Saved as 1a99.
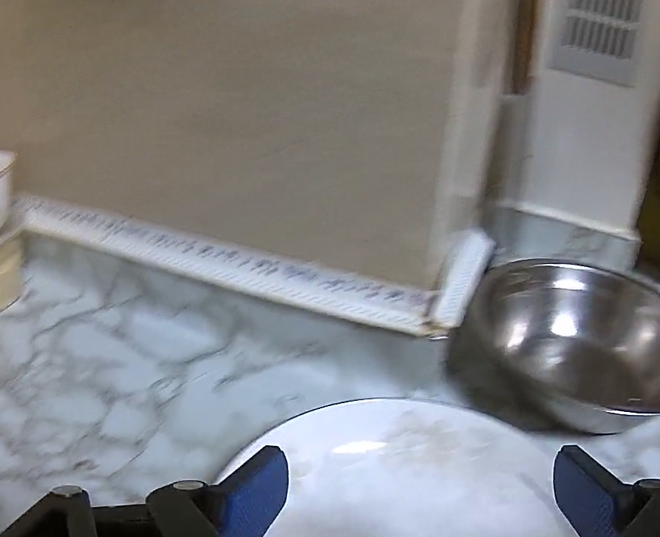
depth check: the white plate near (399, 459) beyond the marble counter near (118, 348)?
no
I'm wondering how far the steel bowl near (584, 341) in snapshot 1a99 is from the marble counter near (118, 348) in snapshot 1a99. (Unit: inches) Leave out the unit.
15.0
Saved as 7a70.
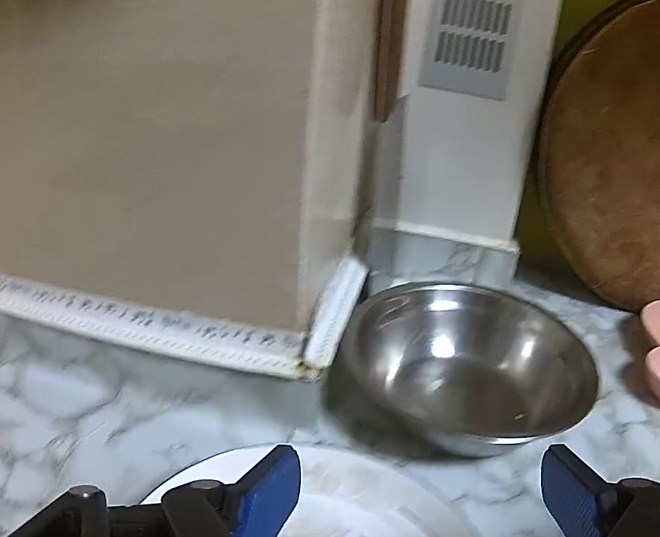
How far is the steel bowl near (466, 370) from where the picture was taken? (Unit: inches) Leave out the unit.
17.7
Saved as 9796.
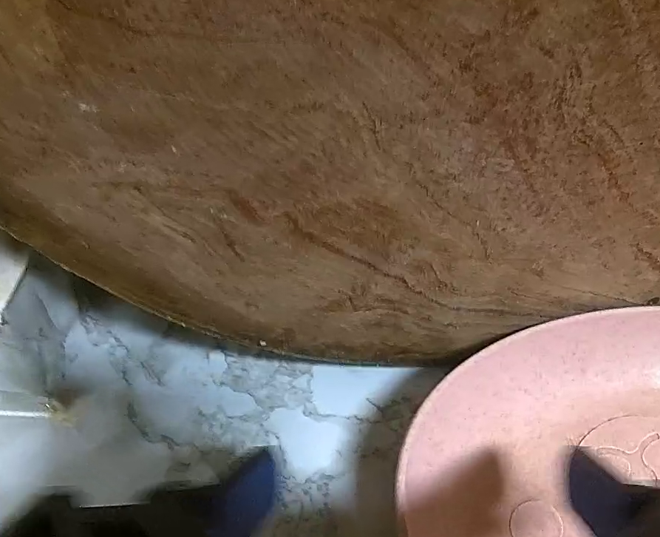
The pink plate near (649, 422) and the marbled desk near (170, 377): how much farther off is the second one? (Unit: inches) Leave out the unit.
1.4
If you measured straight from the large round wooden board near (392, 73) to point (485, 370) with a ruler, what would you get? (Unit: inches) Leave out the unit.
4.3
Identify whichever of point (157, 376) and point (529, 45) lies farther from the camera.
point (157, 376)
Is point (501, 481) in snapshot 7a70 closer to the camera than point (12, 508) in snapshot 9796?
no
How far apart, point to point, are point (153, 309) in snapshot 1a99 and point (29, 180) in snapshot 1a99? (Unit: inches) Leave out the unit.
7.6
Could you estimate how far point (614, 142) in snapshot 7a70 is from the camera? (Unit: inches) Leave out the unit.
18.2
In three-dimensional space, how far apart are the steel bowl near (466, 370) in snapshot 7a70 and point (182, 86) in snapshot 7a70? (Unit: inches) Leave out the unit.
12.4
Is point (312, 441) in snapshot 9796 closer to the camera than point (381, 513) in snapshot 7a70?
yes
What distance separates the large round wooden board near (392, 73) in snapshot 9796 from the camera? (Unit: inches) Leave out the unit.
4.8
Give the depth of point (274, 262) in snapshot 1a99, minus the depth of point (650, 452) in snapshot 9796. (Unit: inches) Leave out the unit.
8.7
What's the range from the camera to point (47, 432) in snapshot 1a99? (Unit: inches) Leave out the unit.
13.1
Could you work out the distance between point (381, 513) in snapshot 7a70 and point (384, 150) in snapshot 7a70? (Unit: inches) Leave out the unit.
11.2
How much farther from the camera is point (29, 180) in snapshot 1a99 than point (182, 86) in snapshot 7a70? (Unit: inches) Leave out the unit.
7.1
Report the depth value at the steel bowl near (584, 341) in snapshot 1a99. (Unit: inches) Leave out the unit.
16.7
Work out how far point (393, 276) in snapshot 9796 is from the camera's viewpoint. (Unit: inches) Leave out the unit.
6.8
